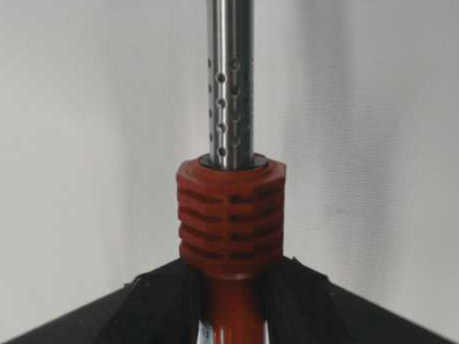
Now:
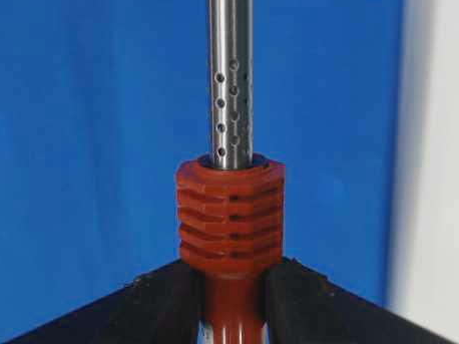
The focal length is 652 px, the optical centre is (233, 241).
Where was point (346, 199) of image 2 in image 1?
out of view
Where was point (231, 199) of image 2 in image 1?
moved
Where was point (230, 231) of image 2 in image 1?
moved
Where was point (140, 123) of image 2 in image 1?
out of view
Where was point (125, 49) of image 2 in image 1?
out of view
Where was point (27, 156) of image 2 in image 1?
out of view
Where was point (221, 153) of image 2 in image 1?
moved
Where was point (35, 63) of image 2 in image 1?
out of view
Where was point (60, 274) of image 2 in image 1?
out of view
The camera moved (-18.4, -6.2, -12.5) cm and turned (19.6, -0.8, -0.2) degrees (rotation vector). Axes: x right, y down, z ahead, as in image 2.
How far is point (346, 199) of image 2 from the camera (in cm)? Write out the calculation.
Same point in image 1: out of view, so can't triangulate
Depth by eye ≈ 26.7 cm
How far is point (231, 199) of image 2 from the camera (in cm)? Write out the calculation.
Same point in image 1: it moved, so can't triangulate
Depth by eye ≈ 13.9 cm
